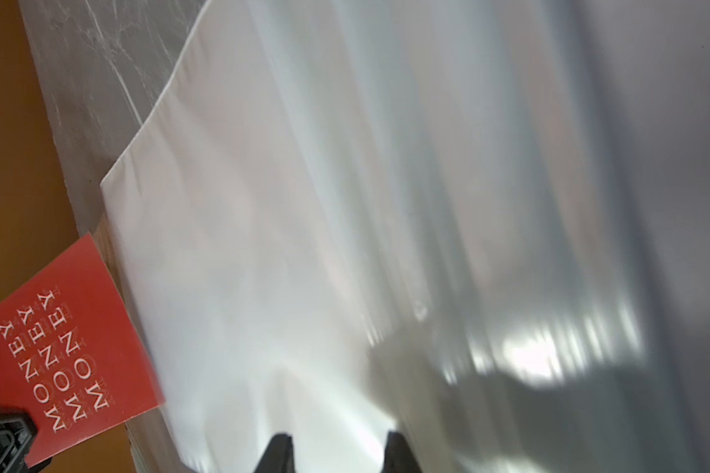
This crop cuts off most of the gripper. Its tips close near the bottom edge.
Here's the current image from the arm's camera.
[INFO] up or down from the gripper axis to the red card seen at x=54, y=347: down
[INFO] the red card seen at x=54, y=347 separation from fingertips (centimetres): 23.9
